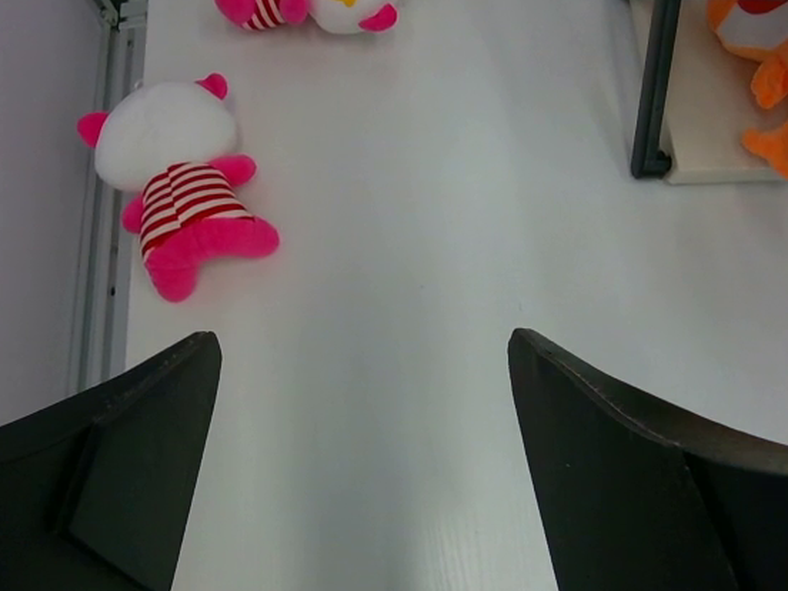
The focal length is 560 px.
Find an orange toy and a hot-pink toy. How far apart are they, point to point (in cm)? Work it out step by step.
Orange toy: at (765, 30), depth ≈ 46.2 cm
Hot-pink toy: at (166, 143), depth ≈ 47.9 cm
Offset in the image plane ≈ 51.6 cm
Depth offset = 47.9 - 46.2 = 1.7 cm
Total distance = sqrt(offset in the image plane^2 + depth offset^2) = sqrt(51.6^2 + 1.7^2) = 51.6 cm
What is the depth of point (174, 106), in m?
0.49
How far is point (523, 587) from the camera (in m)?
0.40
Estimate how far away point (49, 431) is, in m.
0.08
